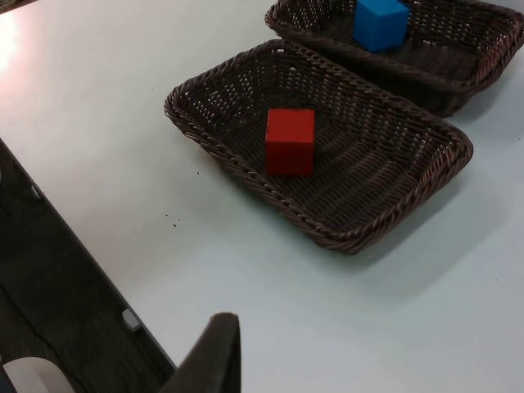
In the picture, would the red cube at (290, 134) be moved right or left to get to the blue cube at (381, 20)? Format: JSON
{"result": "right"}
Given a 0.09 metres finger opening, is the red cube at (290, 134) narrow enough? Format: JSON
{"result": true}
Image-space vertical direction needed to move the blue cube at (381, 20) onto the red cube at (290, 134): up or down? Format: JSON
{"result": "down"}
